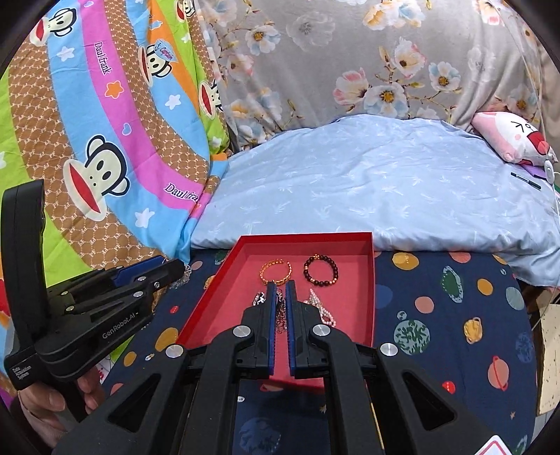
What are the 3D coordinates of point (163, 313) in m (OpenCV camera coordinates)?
(-0.226, 0.151, 0.356)

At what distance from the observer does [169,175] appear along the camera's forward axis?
57.9 cm

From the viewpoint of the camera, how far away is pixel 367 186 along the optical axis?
47.0 cm

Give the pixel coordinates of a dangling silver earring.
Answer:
(280, 315)

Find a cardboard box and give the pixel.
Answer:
(550, 350)

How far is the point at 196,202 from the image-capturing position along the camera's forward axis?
1.830 feet

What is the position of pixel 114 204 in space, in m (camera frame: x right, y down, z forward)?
(-0.405, -0.076, 0.411)

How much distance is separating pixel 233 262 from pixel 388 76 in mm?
986

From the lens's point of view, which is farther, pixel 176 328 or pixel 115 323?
pixel 176 328

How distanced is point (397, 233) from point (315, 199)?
204 mm

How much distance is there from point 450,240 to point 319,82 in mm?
895

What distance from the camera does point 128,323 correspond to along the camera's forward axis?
90 millimetres

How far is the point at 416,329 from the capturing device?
0.222m

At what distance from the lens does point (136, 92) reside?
474 mm

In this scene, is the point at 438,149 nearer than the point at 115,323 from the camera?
No

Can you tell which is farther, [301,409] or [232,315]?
[232,315]

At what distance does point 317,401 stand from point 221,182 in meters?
0.688

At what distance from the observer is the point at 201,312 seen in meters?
0.295

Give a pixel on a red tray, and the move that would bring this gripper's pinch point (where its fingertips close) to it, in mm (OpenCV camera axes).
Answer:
[209, 300], offset (-112, 65, 187)

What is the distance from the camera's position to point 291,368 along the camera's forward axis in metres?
0.067
